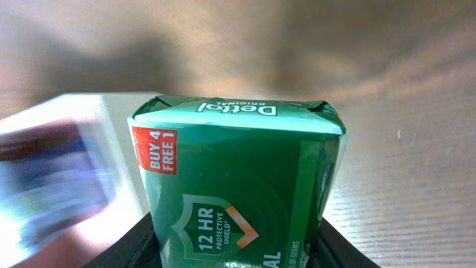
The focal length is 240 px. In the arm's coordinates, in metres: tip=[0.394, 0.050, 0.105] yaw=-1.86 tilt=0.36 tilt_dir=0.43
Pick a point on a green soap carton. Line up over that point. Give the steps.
Green soap carton: pixel (239, 156)
Where the gripper would land: (235, 221)
Gap right in the picture: about 0.009 m
Gap up in the picture: about 0.035 m
Picture right, in the arm's axes = (cos(yaw), sin(yaw)) = (cos(-1.86), sin(-1.86)) = (-0.285, -0.958)
Picture up, in the arm's axes = (-sin(yaw), cos(yaw)) = (0.958, -0.285)
Move = gap right * picture right + gap up * picture up = 0.009 * (-0.285, -0.958) + 0.035 * (0.958, -0.285) = (0.031, -0.019) m
New position = tip + move = (0.394, 0.050) + (0.031, -0.019) = (0.425, 0.031) m
Distance to move = sqrt(0.031^2 + (-0.019)^2) = 0.036 m
Already lined up (within 0.02 m)? 0.036 >= 0.02, so no
